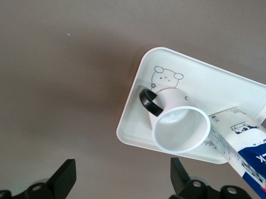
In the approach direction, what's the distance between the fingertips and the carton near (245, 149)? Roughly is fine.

About 9 cm

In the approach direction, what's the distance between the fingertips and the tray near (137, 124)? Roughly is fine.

About 19 cm

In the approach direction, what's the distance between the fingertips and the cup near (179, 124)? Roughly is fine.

About 19 cm

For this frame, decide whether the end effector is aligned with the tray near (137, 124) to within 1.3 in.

Yes

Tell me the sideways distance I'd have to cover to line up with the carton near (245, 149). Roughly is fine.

Right by 19 cm

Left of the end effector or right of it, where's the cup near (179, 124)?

Right

